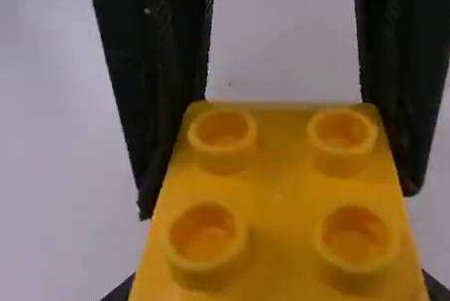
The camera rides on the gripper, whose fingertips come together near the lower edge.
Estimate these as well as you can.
the yellow plastic block near (280, 270) offset from fingertips (m; use signs: + is left and down and forward) ... +0.000, -0.037, -0.033
